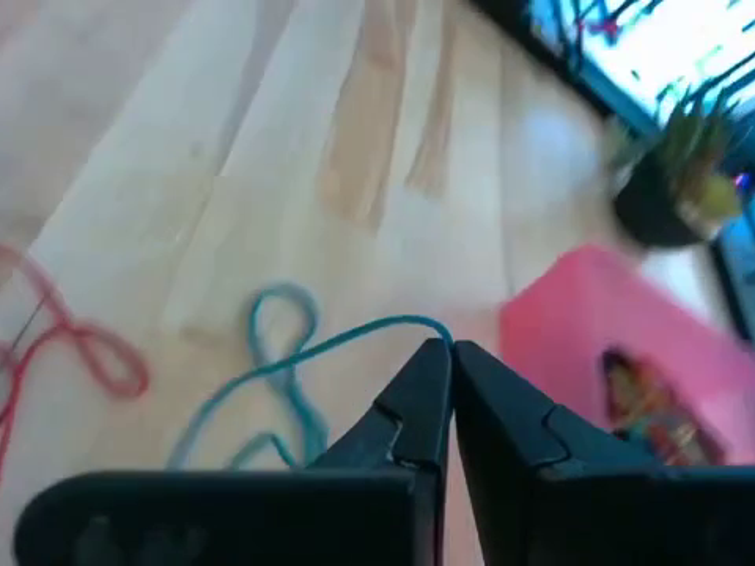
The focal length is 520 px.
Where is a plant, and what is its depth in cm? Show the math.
Pixel: (689, 150)
Endpoints: (688, 93), (702, 221)
Size in pixels = √((702 - 688)² + (221 - 93)²) = 129 px
Actual size ≈ 11.2 cm
Depth = focal length × actual size / size in pixels = 520 × 11.2 / 129 = 45.1 cm
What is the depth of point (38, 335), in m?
0.162
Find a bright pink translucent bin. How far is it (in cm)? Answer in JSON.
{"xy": [589, 308], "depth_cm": 25.1}
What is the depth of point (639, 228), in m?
0.475
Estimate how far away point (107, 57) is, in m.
0.222
